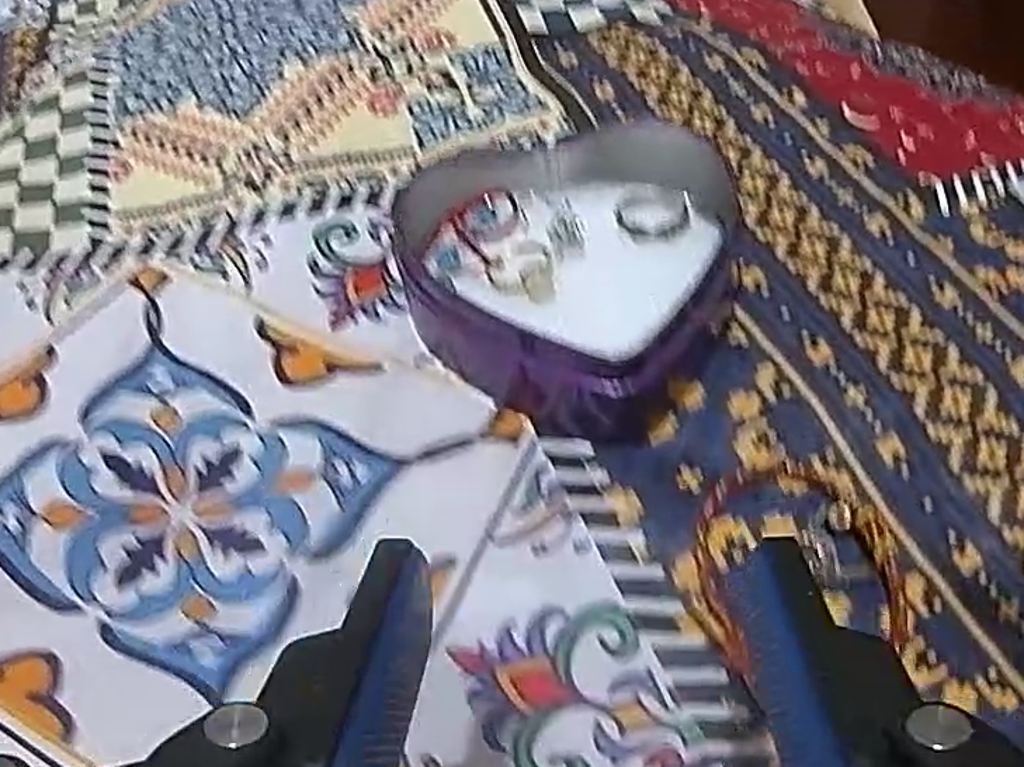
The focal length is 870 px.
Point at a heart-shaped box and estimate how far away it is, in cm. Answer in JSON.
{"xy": [569, 394], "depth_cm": 21.8}
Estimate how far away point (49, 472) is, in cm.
18.6
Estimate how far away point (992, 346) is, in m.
0.24
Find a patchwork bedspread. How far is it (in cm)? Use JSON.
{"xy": [84, 406], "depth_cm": 20.7}
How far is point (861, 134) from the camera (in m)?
0.31
